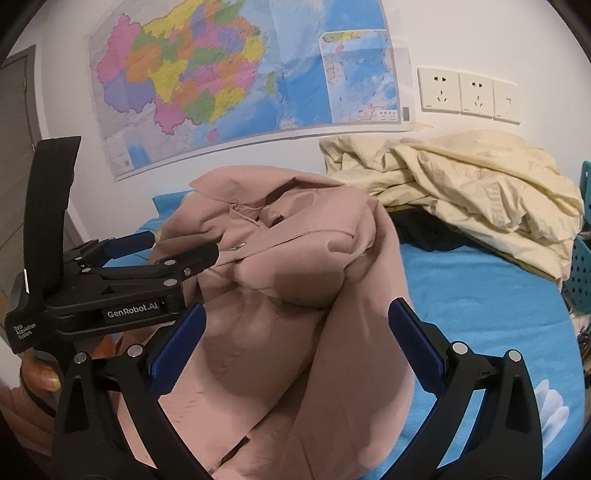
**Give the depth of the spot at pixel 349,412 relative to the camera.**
around 0.10 meters

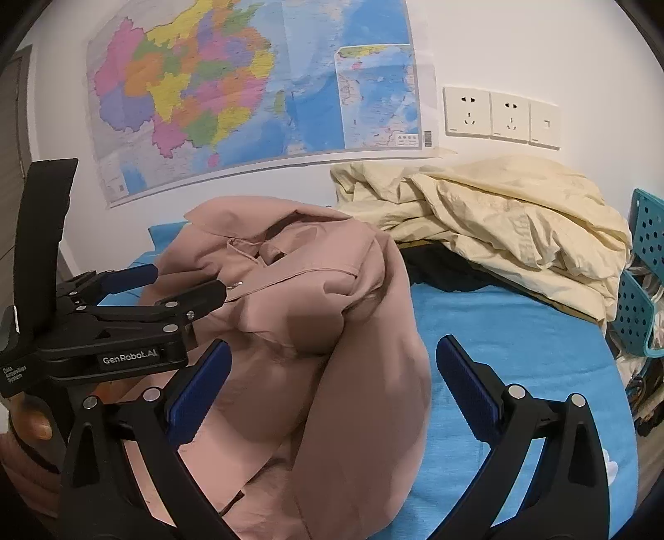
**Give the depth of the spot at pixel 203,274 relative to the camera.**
around 0.29 meters

